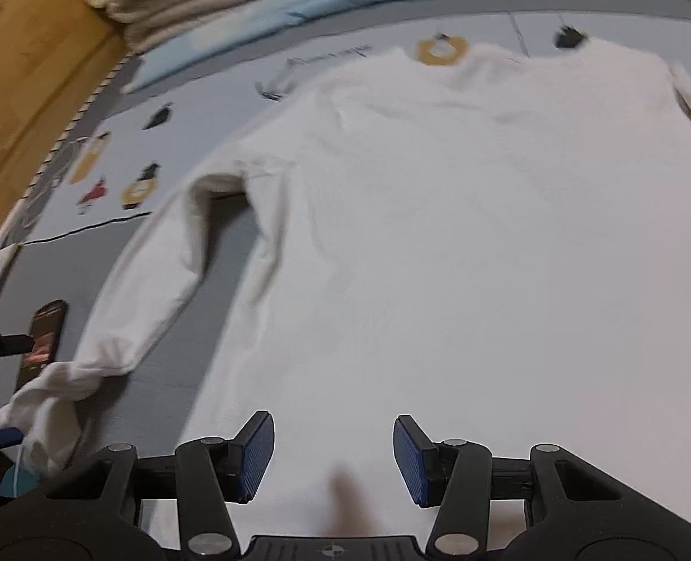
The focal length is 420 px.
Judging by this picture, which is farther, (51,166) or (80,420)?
(51,166)

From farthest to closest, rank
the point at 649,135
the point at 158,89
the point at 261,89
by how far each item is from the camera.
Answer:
the point at 158,89, the point at 261,89, the point at 649,135

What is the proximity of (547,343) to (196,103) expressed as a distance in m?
0.582

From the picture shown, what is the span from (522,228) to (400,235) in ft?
0.277

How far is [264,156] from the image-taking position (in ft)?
1.285

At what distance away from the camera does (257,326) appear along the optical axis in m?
0.306

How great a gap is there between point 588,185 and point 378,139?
178mm

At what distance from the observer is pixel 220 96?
21.75 inches

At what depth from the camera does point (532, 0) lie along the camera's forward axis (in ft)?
1.494

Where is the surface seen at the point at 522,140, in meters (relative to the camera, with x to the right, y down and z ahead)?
(0.143, -0.117, 0.307)

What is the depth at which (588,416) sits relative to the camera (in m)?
0.193

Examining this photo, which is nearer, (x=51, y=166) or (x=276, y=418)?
(x=276, y=418)

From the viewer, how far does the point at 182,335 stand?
0.335m

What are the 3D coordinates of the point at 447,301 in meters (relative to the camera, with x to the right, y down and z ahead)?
(0.063, 0.012, 0.254)

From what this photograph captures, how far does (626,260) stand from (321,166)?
25.1 cm

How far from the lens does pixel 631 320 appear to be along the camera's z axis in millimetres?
207

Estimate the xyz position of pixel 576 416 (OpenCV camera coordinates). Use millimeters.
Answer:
(128, 71, 196)

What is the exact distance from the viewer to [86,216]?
52.3cm

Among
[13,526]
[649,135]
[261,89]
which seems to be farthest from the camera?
[261,89]

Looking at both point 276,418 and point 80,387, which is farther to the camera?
point 80,387

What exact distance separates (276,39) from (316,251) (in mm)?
491

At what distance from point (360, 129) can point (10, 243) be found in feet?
2.292

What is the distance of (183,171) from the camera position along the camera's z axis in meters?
0.474
